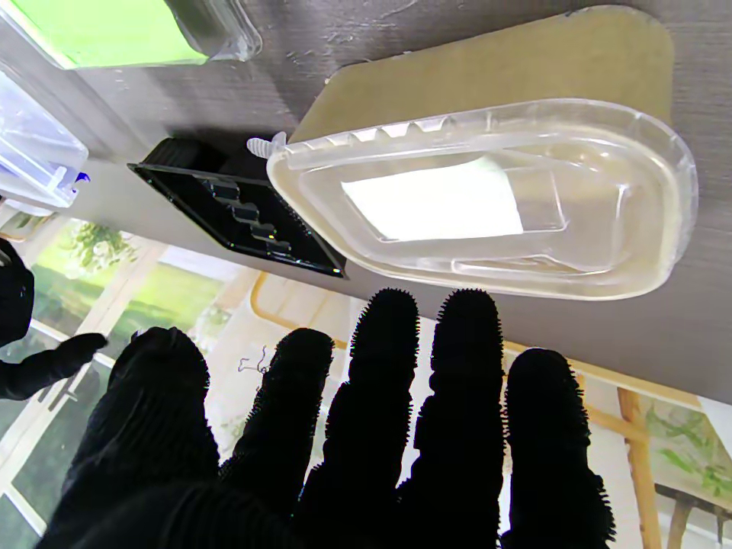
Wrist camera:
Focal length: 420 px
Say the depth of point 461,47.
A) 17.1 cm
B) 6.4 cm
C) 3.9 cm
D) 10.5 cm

A)

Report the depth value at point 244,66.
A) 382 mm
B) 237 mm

B)

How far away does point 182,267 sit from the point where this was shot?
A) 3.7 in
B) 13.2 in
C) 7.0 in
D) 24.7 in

D)

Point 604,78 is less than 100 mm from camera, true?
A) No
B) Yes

A)

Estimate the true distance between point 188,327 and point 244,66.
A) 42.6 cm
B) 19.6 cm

A)

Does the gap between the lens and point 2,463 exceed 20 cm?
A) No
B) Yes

B)

